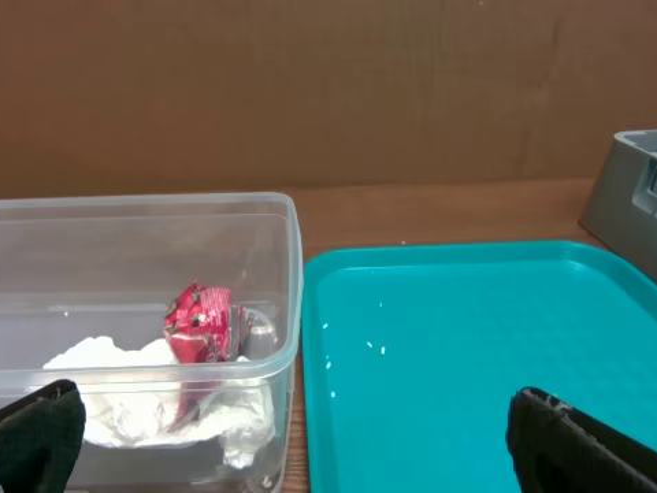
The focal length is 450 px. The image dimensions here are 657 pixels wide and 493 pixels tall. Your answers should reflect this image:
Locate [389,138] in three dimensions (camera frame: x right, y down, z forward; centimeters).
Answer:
(7.9, -14.2, 59.3)

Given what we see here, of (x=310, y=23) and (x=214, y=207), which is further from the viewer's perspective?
(x=310, y=23)

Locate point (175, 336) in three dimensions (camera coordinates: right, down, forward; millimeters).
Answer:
(-99, 58, 283)

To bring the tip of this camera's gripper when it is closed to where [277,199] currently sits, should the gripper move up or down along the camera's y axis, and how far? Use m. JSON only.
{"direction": "up", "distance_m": 0.069}

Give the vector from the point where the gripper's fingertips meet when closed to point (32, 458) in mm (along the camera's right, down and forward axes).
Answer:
(-45, 4, -20)

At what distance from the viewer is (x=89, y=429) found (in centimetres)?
21.5

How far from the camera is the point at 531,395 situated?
3.60 inches

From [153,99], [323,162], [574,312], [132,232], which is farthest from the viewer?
[323,162]

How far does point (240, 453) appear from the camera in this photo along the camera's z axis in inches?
9.35

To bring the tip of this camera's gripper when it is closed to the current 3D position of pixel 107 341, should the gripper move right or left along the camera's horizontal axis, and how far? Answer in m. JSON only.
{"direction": "left", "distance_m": 0.135}

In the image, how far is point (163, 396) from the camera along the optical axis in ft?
0.772

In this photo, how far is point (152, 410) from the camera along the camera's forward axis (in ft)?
0.766

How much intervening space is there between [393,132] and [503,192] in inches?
6.59

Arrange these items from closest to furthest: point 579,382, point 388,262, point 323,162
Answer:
point 579,382
point 388,262
point 323,162

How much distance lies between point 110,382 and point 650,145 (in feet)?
1.832

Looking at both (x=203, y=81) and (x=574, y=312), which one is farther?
(x=203, y=81)

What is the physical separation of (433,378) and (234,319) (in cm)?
14.6

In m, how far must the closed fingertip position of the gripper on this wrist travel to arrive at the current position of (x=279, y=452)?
0.170

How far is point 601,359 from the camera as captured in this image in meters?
0.337

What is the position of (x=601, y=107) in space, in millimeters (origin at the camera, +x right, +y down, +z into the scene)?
(353, -180, 598)

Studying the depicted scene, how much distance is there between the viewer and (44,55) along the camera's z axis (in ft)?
1.654

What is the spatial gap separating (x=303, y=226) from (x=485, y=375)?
10.57 inches

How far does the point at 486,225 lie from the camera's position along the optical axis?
1.724 feet

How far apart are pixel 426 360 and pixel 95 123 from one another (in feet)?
1.622

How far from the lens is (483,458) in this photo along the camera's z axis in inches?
10.40

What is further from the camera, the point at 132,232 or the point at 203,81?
the point at 203,81

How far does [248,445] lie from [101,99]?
47.8 centimetres
